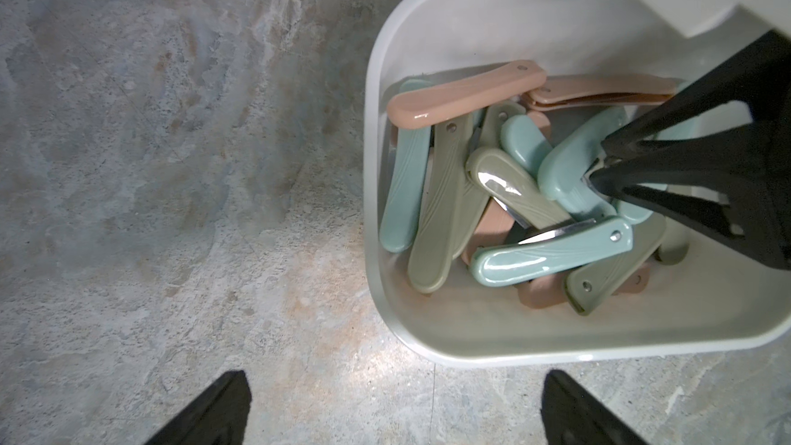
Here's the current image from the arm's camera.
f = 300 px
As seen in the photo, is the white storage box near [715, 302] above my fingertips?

yes

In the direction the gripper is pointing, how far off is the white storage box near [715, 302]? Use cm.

8 cm

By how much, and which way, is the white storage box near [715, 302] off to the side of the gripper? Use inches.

right: 8 in

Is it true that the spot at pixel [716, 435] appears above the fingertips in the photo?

no

